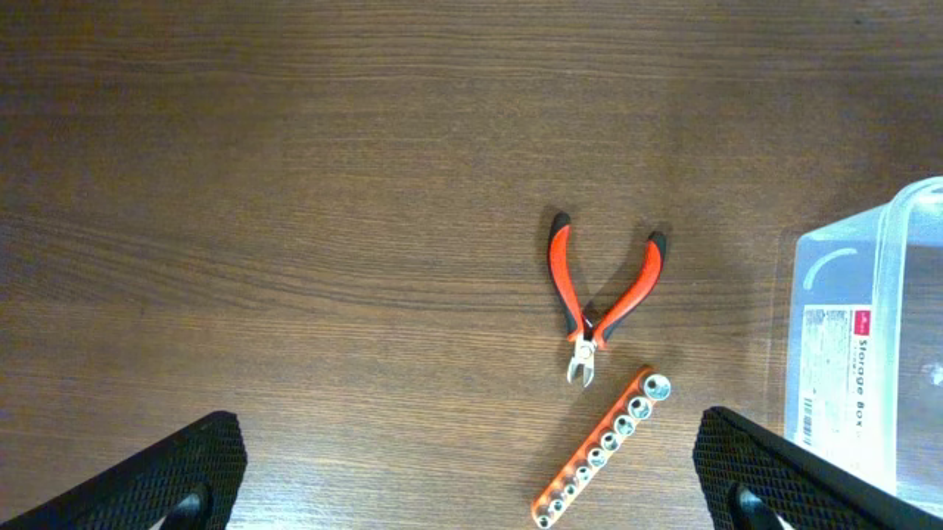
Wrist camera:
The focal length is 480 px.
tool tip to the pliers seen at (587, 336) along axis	19 cm.
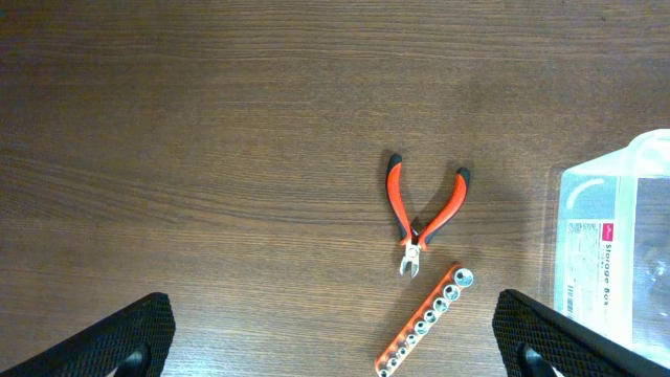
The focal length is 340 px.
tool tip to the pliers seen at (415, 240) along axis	19 cm.
